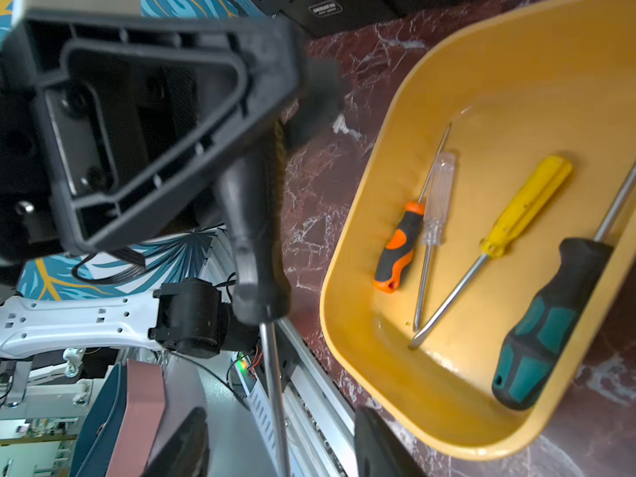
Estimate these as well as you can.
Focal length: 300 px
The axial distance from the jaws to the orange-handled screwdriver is 7 inches.
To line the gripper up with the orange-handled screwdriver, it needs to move 4 inches to the right.
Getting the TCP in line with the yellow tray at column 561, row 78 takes 7 inches to the right and 4 inches up.
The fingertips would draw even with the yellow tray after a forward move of 7 inches.
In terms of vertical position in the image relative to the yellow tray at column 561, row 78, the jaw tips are further down.
